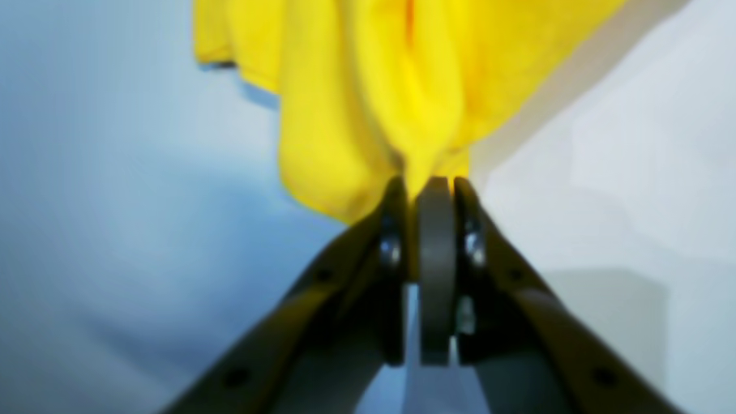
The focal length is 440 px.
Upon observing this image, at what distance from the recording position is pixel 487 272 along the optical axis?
3.30 inches

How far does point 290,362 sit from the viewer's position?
0.215ft

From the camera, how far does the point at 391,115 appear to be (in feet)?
0.408

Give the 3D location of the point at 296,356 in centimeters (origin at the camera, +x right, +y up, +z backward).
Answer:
(-1.1, -2.3, -6.7)

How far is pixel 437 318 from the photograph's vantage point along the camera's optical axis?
0.315ft

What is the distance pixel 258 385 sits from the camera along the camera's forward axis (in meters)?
0.061

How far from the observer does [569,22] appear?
11.5 cm

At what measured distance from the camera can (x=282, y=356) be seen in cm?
6.6

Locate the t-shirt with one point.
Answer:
(417, 43)

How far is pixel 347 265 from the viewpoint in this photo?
88 mm
